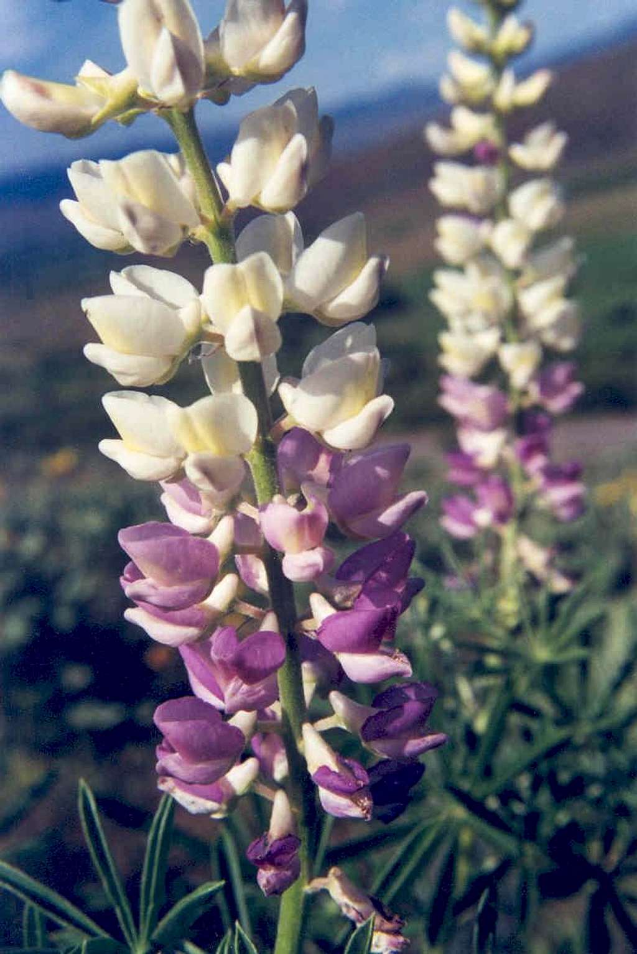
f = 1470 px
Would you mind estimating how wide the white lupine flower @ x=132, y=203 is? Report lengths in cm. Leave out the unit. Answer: 1.3
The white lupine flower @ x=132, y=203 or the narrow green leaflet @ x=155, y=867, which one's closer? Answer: white lupine flower
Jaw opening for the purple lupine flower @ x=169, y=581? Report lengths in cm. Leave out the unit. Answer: 1.2
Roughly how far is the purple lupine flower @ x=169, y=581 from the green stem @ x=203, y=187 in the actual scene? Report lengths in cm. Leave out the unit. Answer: 5.0
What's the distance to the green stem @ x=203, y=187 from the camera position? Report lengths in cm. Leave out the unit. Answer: 18.5
